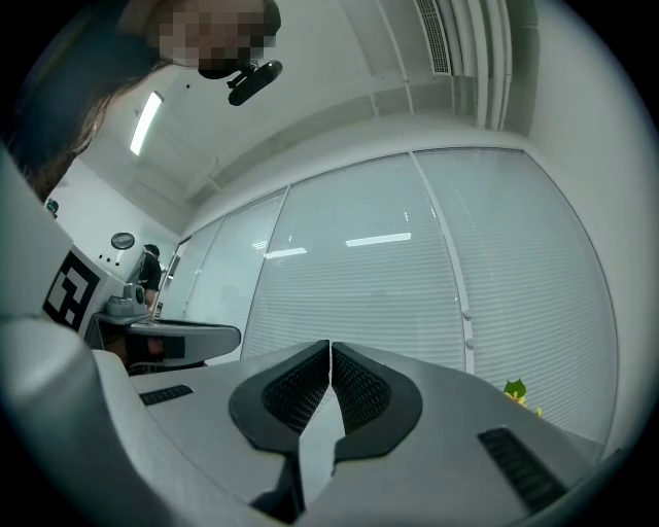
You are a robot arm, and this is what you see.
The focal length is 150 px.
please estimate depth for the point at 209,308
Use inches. About 40.8 inches.
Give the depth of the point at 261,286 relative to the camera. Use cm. Somewhere near 91.3 centimeters.
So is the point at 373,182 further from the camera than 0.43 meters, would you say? yep
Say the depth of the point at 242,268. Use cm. It's about 107.5 centimeters away.
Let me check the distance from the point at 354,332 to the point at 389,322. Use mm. Roughly 144 millimeters.
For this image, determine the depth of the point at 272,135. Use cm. 177.5 centimeters.
